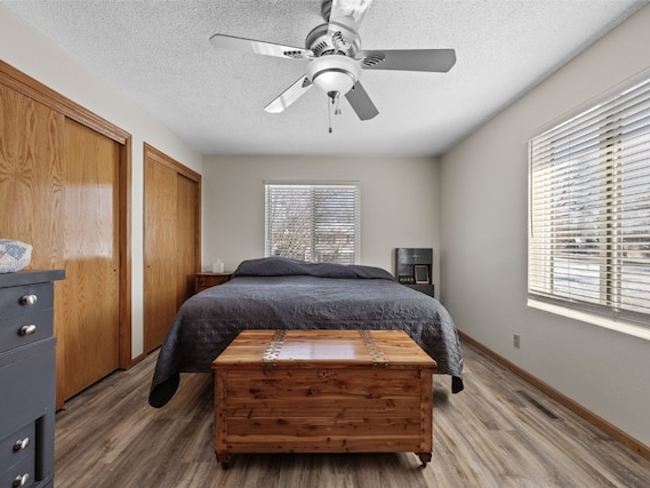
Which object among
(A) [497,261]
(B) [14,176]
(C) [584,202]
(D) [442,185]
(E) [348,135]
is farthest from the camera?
(D) [442,185]

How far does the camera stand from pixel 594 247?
2.07 meters

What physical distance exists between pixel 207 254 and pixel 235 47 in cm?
345

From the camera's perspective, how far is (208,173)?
4608 millimetres

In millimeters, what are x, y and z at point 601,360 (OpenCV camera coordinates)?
(1654, 697, 1951)

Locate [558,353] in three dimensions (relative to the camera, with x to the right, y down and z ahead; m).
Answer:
(1.65, 0.78, 2.31)

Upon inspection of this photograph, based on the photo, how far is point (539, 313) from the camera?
251 centimetres

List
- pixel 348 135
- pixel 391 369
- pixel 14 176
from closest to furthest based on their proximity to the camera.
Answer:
1. pixel 391 369
2. pixel 14 176
3. pixel 348 135

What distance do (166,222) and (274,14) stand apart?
2.53 m

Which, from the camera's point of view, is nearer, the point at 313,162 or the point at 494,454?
the point at 494,454

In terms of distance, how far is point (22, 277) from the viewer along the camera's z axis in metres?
1.03

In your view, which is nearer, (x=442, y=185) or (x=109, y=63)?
(x=109, y=63)

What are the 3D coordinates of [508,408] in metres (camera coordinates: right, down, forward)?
(1.22, 1.09, 2.17)

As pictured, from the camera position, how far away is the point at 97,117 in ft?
8.01

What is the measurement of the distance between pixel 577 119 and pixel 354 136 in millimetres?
2122

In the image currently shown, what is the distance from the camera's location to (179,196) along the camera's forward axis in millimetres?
3943

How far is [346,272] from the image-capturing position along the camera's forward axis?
3.63 metres

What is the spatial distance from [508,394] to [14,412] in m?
2.73

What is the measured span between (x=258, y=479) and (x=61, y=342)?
1.67 metres

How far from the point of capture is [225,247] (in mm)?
4620

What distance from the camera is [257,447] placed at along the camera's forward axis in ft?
5.03

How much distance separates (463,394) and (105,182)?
127 inches
